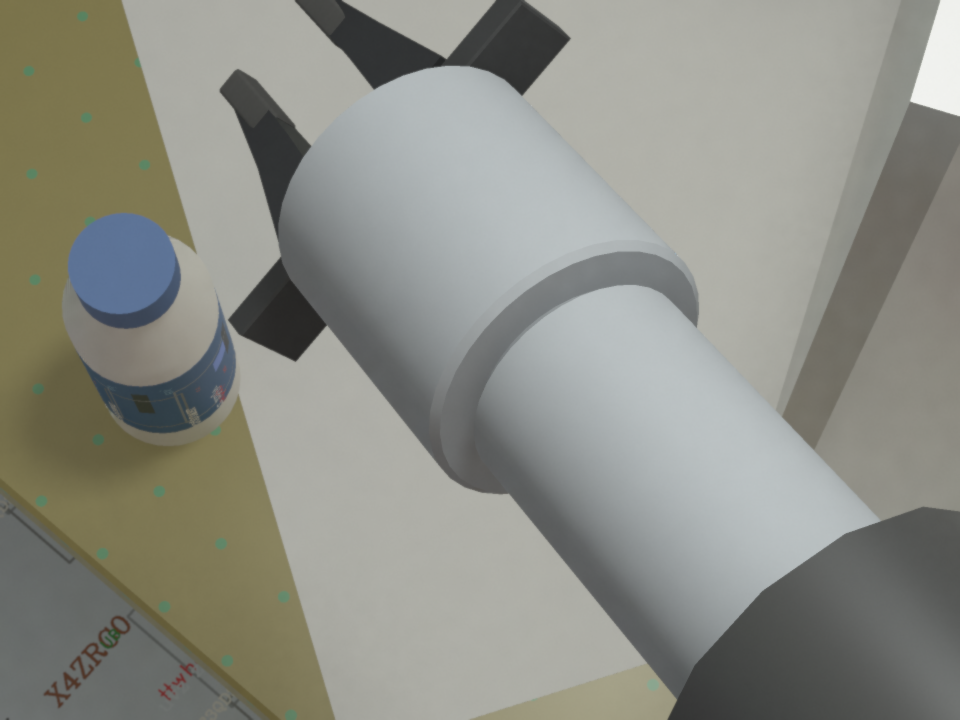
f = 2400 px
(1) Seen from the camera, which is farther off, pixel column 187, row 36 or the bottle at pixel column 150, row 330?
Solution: pixel column 187, row 36
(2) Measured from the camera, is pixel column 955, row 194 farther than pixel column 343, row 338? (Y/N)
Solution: Y
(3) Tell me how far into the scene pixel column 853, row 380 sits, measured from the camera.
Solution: 0.759 m
